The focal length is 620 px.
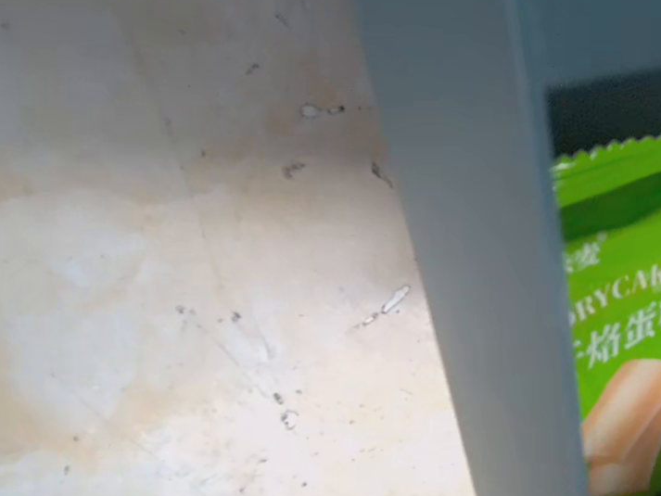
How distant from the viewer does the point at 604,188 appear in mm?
83

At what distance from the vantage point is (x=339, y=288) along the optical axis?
180 mm

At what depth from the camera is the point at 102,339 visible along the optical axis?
6.96 inches

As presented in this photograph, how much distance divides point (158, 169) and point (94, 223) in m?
0.018

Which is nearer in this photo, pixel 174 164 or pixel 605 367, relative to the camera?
pixel 605 367

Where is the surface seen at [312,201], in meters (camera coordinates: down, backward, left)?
(-0.011, -0.174, 0.002)

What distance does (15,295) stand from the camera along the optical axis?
17.2 centimetres

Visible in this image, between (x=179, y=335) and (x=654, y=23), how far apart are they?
0.134m

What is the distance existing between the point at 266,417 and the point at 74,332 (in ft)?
0.160

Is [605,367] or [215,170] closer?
[605,367]

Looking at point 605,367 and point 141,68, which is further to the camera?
point 141,68

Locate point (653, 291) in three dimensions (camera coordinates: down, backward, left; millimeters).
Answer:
(6, -89, -50)

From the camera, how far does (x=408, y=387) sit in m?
0.189

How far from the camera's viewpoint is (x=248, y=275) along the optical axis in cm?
17.6

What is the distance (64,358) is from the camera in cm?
17.7

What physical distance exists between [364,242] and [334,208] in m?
0.012

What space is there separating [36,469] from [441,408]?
0.332 feet

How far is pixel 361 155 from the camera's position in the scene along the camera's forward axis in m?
0.172

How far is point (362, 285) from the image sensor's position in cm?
18.0

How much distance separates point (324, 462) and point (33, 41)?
0.388ft

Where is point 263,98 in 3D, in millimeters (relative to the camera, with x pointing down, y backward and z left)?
(-34, -167, 13)
